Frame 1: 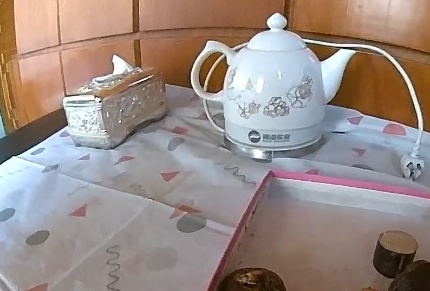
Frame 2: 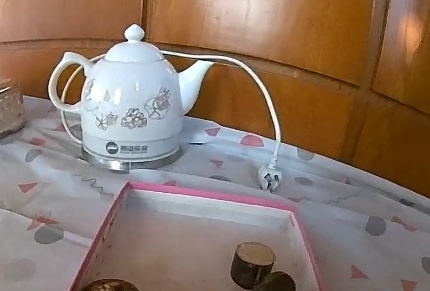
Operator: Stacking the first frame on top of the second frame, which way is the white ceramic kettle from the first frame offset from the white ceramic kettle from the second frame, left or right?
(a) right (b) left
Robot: a
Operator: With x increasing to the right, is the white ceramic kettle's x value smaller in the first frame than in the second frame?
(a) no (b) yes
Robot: a
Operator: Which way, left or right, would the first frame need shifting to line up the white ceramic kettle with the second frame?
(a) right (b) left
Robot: b
